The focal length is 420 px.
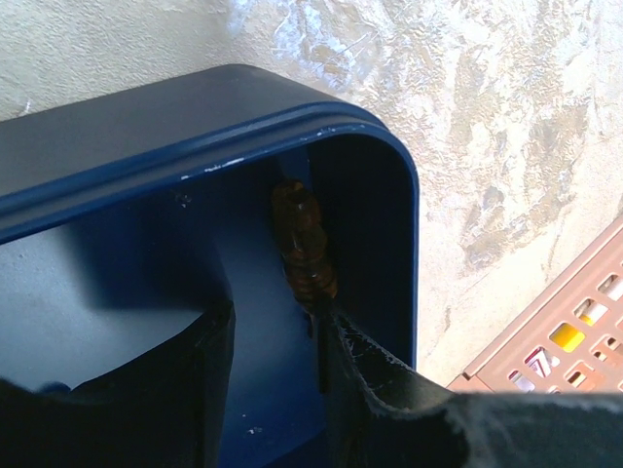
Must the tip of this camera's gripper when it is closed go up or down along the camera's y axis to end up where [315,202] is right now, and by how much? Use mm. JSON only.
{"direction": "up", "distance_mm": 36}

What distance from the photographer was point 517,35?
0.526 ft

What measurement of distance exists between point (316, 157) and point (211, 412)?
0.252 ft

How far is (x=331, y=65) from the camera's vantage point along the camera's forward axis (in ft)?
0.428

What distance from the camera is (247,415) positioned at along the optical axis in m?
0.182

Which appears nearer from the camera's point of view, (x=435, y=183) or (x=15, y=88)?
(x=15, y=88)

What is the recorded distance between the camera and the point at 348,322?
119 mm

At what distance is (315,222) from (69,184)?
0.078 m

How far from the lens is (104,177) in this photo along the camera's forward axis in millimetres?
63

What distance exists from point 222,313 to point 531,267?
19.5 cm

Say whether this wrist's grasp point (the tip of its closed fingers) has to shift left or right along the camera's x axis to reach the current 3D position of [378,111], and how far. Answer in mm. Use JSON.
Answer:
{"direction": "right", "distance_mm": 34}

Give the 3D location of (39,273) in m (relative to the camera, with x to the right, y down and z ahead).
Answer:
(-0.076, 0.011, 0.114)

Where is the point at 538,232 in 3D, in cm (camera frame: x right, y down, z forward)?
(12.4, -0.1, 23.1)

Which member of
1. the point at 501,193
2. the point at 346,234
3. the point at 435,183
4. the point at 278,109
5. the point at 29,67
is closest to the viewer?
the point at 278,109

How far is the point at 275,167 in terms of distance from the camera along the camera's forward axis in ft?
0.436

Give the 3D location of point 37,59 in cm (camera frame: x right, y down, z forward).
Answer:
(-6.4, -4.0, 9.5)

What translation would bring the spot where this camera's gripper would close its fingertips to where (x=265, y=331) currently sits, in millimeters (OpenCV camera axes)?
(-7, 12, 16)

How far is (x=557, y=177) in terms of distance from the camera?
0.705 ft

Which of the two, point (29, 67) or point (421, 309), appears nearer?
point (29, 67)

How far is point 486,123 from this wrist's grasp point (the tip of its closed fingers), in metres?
0.113

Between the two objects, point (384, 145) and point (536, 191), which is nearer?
point (384, 145)

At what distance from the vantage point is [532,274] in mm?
249

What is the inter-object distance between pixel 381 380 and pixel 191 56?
0.093 metres

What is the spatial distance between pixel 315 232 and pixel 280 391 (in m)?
0.089

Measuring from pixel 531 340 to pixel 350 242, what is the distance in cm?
18.9

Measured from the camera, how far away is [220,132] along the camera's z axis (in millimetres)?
69

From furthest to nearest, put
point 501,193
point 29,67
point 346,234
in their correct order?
point 501,193 → point 346,234 → point 29,67
